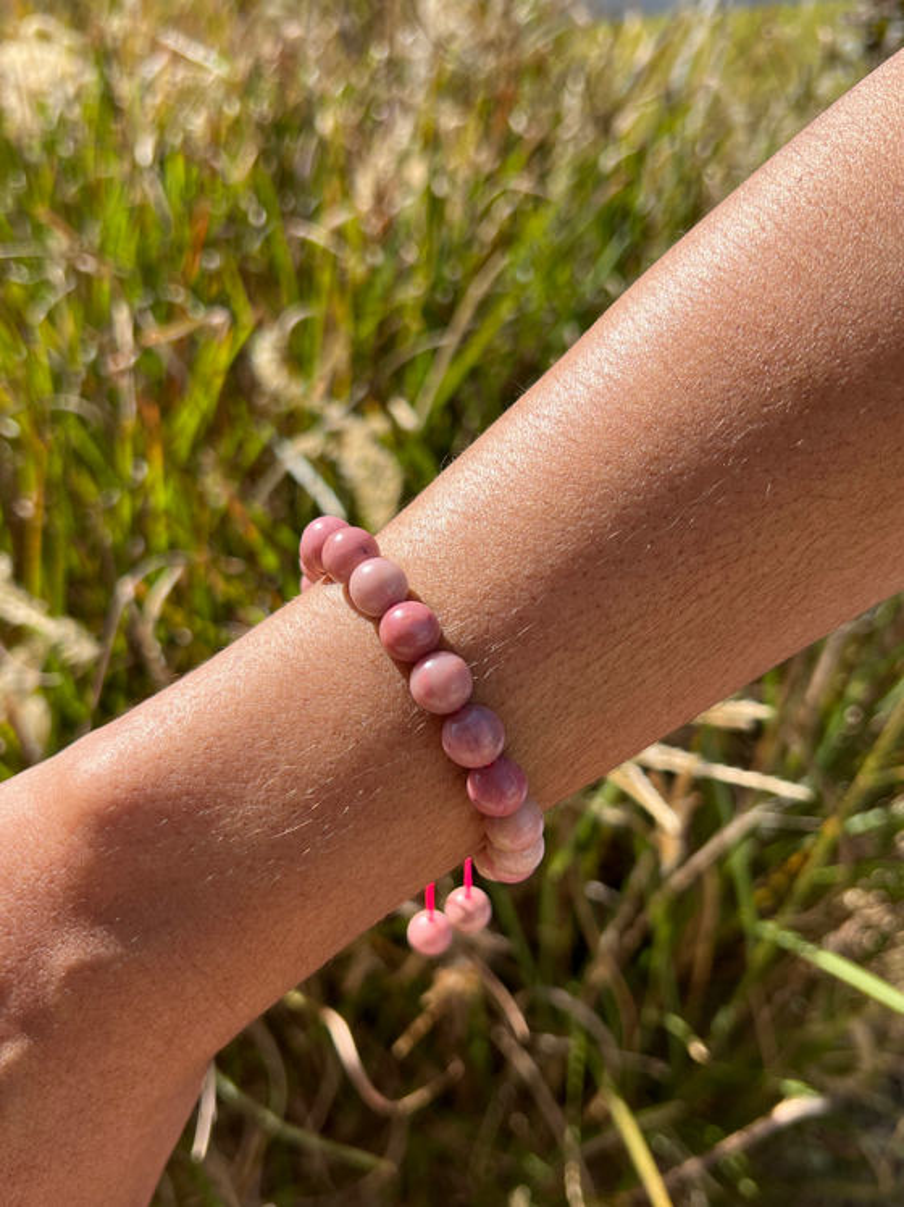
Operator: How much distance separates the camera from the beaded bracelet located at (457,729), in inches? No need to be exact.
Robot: Roughly 9 in.
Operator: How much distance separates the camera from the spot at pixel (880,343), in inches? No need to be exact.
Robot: Roughly 9 in.
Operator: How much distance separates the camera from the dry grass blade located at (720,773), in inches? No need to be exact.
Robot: Roughly 14 in.
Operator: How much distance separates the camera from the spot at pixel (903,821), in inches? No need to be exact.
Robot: Roughly 16 in.
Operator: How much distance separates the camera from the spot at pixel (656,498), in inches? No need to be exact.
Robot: Roughly 9 in.
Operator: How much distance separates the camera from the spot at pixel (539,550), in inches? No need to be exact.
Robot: Roughly 9 in.
